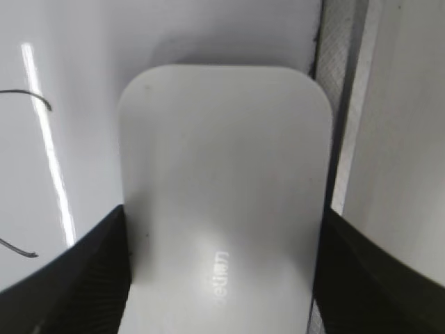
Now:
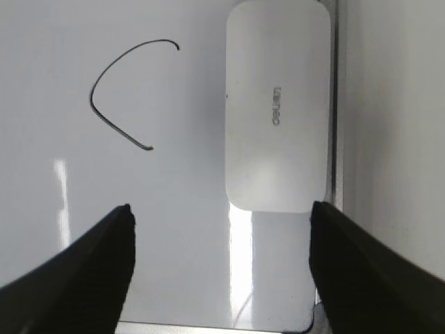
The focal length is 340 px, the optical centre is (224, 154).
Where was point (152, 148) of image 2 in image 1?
[36, 255]
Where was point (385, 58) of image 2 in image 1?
[418, 139]
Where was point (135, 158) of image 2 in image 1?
[15, 262]
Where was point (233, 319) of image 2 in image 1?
out of view
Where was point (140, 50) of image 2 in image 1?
out of view
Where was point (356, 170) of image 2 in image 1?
hidden
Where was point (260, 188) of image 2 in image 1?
out of view
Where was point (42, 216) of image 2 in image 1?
out of view
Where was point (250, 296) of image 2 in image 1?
out of view
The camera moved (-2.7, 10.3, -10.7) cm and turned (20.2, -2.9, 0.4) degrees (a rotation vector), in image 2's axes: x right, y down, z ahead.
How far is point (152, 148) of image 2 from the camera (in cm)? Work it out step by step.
Same point in image 1: (36, 255)
Lens distortion: small
With the camera's turn undone = (36, 255) rotated by (-20.2, 2.9, -0.4) degrees = (26, 404)
Disparity in y = 404 - 148 = 256 px
Pixels from centre = 404 - 154 = 250 px
Depth = (focal length * move down - pixels from centre * move ahead) / disparity = (340 * 10.3 - 250 * (-10.7)) / 256 = (3502 - (-2675)) / 256 = 6177 / 256 = 24.1 cm
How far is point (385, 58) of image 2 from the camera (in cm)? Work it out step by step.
Same point in image 1: (418, 139)
Lens distortion: small
With the camera's turn undone = (418, 139) rotated by (-20.2, 2.9, -0.4) degrees = (452, 262)
Disparity in y = 262 - 58 = 204 px
Pixels from centre = 262 - 154 = 108 px
Depth = (focal length * move down - pixels from centre * move ahead) / disparity = (340 * 10.3 - 108 * (-10.7)) / 204 = (3502 - (-1155.6)) / 204 = 4657.6 / 204 = 22.8 cm
